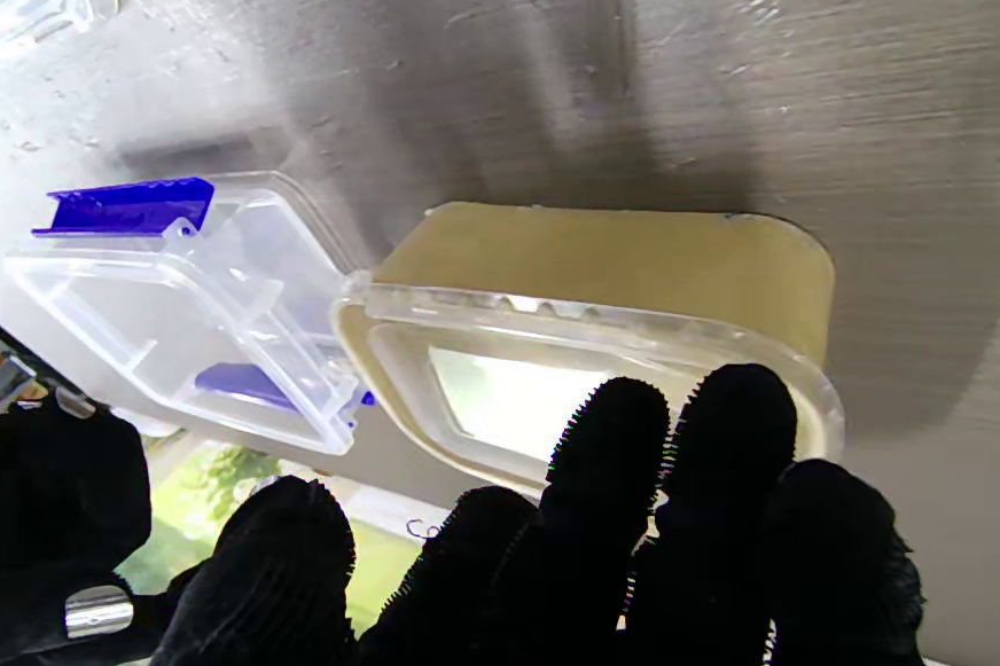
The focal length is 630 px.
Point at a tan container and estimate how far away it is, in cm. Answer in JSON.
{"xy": [619, 266], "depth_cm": 17.6}
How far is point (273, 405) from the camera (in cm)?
36.9
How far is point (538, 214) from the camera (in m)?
0.211
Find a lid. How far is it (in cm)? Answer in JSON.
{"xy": [528, 385], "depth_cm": 20.9}
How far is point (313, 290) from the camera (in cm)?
29.3
